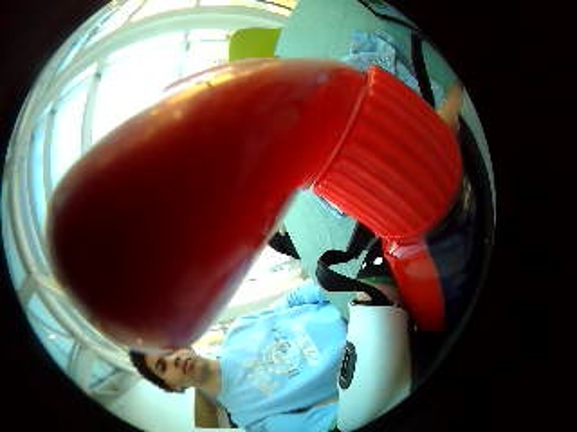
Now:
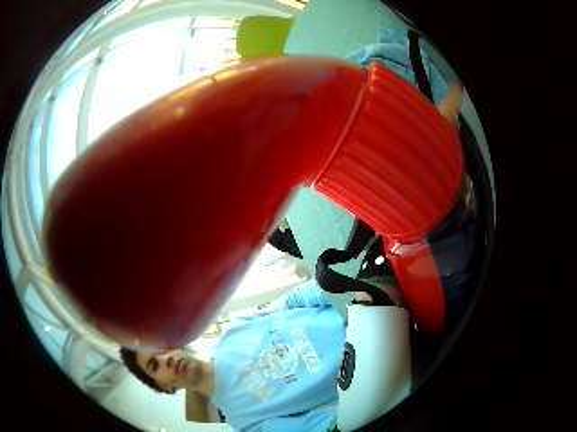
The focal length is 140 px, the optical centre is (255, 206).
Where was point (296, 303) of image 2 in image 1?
[297, 301]
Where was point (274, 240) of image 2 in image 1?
[274, 242]
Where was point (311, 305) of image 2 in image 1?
[310, 302]
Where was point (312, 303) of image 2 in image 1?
[312, 300]
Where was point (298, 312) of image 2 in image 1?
[299, 309]
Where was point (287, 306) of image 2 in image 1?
[289, 305]
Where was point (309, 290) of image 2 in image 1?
[307, 288]
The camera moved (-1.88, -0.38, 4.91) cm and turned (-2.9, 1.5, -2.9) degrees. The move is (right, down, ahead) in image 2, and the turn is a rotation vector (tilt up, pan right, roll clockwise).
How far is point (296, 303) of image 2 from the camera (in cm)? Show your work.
Same point in image 1: (297, 301)
Lens distortion: too large to triangulate
Depth ≈ 42.9 cm
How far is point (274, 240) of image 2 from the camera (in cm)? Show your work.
Same point in image 1: (274, 242)
Lens distortion: small
Without the rotation = (274, 242) rotated by (2.9, -1.5, 2.9) degrees = (268, 235)
Parallax in x = 268 − 274 = -6 px, too small to triangulate
Depth ≈ 77.7 cm
